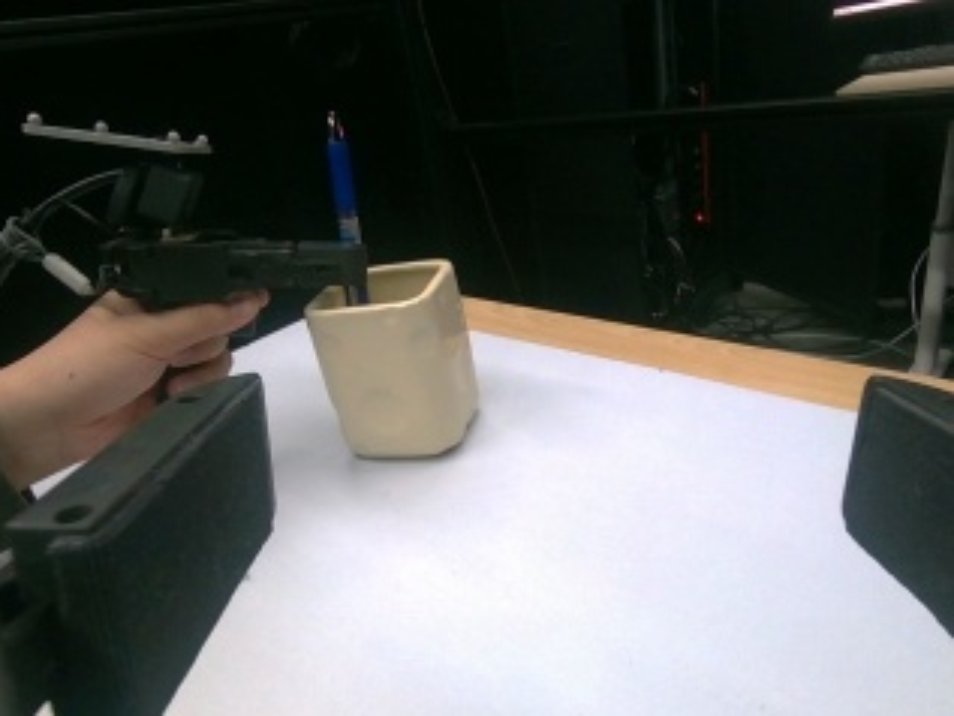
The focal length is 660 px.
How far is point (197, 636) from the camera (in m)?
0.074
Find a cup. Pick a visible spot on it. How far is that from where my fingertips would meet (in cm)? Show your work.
Where the fingertips would meet: at (536, 398), depth ≈ 11.2 cm
Cup: at (392, 341), depth ≈ 38.1 cm
Ahead = object depth - fingertip depth = 38.1 - 11.2 = 26.9 cm
Right of the fingertips ≈ -6.2 cm
Down from the fingertips ≈ -1.8 cm
Distance = √(ahead² + right² + down²) = √(26.9² + (-6.2)² + (-1.8)²) = 27.7 cm
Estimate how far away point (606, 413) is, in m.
0.441
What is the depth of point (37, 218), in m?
0.372
